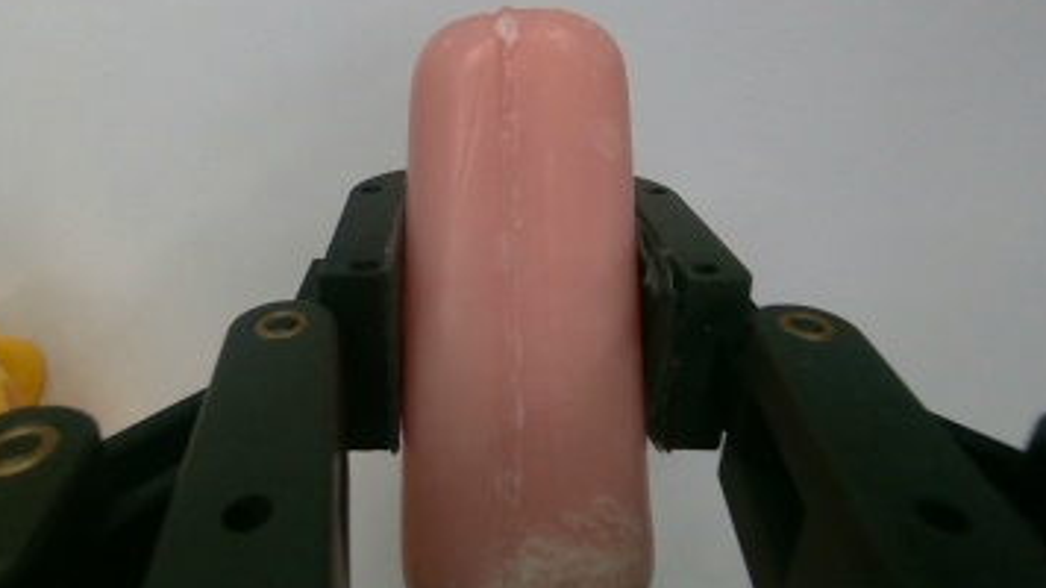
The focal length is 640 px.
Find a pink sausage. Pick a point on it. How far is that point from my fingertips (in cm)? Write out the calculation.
Where the fingertips would meet: at (495, 213), depth ≈ 10.8 cm
Pink sausage: at (524, 486), depth ≈ 7.1 cm
Forward = object depth − fingertip depth = 7.1 − 10.8 = -3.7 cm
Right of the fingertips ≈ 0.2 cm
Down from the fingertips ≈ 3.2 cm
Distance = √(forward² + right² + down²) = √((-3.7)² + 0.2² + 3.2²) = 4.9 cm
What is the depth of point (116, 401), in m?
0.200
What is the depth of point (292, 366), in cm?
6.8
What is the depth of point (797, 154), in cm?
22.1
